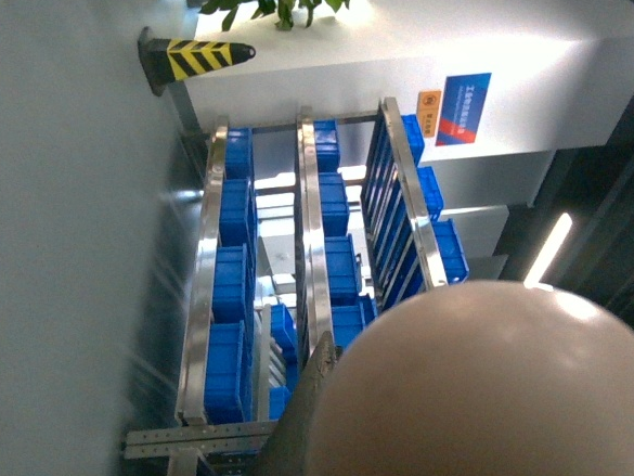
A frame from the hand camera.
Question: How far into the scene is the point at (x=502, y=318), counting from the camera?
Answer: about 0.076 m

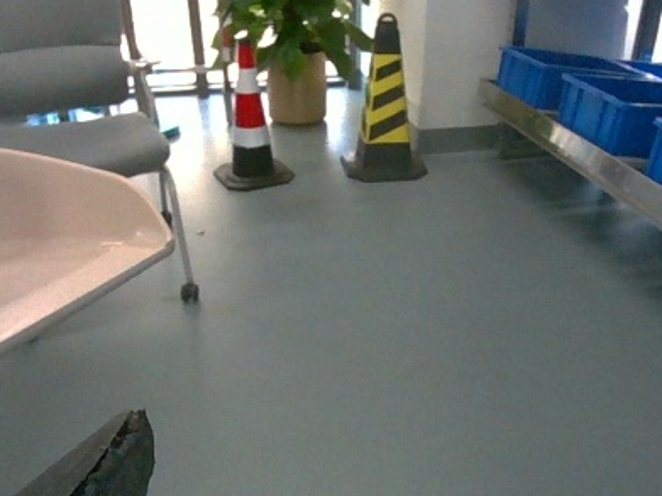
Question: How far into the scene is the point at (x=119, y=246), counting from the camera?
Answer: about 0.315 m

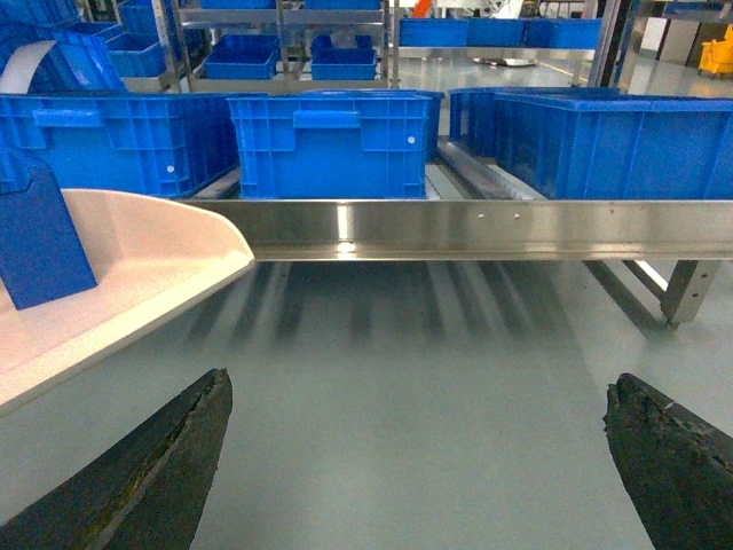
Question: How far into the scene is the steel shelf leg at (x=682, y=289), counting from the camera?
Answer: about 1.011 m

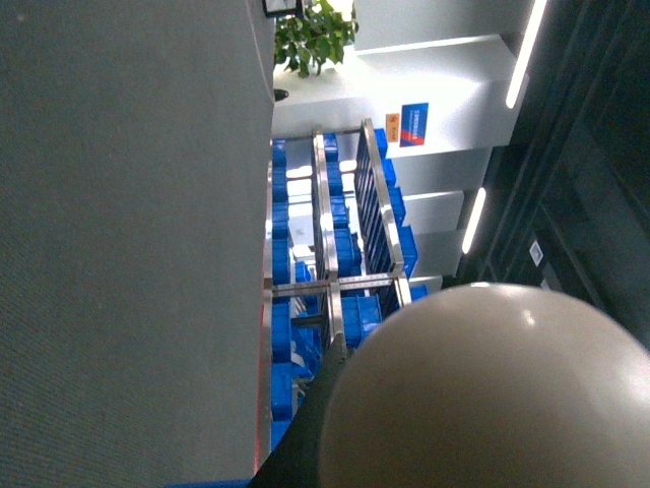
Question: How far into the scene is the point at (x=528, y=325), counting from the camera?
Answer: about 0.074 m

